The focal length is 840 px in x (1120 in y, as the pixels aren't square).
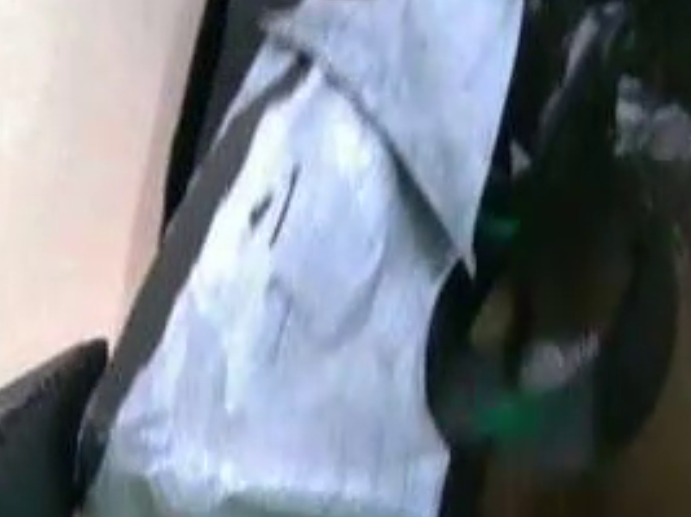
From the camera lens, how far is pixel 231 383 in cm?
11.6

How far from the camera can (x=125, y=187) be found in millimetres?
450

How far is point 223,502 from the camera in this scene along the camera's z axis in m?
0.109

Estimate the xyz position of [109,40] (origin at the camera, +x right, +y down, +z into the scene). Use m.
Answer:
(-0.110, -0.076, 0.409)

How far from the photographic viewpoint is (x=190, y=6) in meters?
0.413

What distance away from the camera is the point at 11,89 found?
0.408m

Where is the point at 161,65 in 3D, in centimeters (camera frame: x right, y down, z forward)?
(-8.9, -7.0, 42.3)

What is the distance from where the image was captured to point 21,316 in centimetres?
47.0

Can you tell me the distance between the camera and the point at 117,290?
47.8 cm

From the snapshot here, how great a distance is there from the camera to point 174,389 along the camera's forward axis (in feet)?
0.368

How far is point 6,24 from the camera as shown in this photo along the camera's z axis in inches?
15.48
